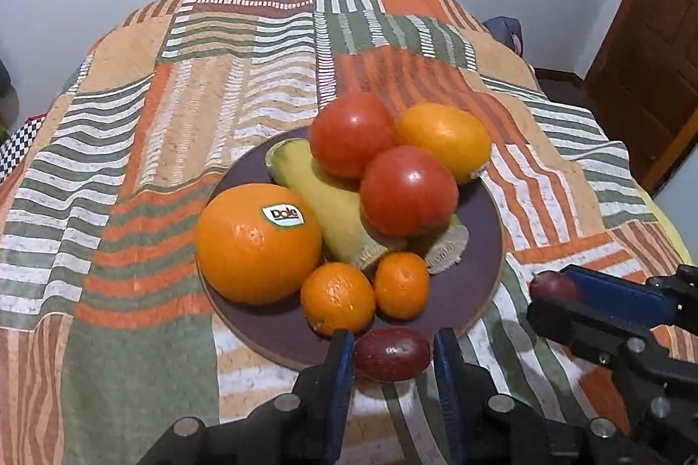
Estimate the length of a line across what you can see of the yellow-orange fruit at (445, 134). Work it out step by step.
True span ≈ 6.0 cm
Endpoints: (408, 107), (485, 164)
Apparent span = √((485 - 408)² + (164 - 107)²) = 96 px
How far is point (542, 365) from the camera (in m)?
0.173
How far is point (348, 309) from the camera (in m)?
0.155
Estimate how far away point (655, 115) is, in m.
1.352
